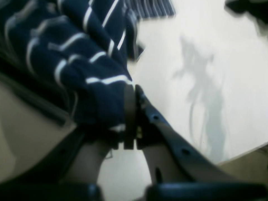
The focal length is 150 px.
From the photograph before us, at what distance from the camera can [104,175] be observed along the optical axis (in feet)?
0.794

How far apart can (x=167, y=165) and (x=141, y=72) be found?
0.227 meters

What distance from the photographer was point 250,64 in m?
0.443

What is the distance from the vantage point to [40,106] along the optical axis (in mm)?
202

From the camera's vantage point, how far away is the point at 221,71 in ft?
1.261

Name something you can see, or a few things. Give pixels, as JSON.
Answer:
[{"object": "striped fabric", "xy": [78, 69]}]

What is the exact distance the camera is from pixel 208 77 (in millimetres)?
362

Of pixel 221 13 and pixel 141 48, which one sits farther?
pixel 221 13

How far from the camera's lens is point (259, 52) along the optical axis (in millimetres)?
470

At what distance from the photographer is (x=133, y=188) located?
0.861 ft

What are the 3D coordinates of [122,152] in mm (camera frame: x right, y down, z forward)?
(-19, 91, 259)

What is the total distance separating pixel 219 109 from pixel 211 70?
0.094 meters

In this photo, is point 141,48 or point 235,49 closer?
point 141,48

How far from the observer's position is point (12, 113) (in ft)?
0.629

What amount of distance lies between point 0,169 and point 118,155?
16.2 cm

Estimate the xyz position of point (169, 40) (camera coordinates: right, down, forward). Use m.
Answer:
(0.073, -0.126, 0.322)

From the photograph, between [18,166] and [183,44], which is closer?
[18,166]

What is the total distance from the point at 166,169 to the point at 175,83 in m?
0.263
